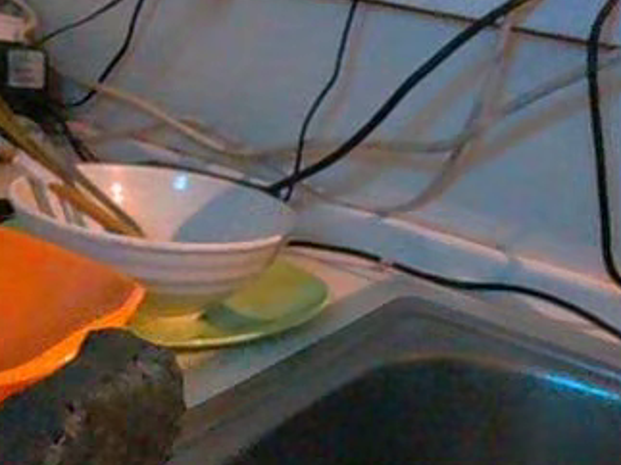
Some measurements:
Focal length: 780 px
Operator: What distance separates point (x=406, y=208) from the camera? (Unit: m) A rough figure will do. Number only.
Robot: 0.61
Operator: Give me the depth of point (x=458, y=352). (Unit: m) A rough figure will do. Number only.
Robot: 0.48
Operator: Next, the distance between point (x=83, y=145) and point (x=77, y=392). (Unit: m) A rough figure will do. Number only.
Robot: 0.70
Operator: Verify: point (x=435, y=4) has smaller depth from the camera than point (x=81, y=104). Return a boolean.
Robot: true
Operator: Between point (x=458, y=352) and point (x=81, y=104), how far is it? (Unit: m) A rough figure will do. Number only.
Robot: 0.46
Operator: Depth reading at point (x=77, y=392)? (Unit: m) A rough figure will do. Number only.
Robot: 0.08
